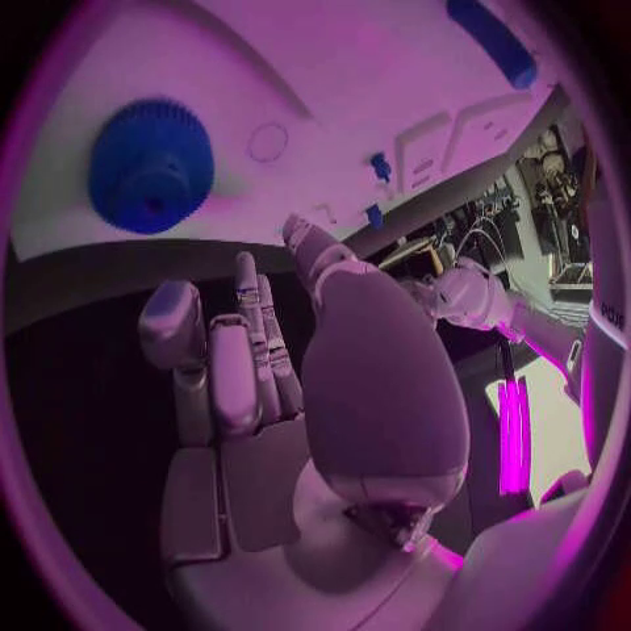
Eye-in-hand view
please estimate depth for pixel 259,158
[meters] 0.090 meters
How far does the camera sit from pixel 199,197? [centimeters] 7.1 centimeters
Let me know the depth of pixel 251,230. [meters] 0.163 meters
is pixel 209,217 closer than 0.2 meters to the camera Yes
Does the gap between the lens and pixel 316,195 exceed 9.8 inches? No
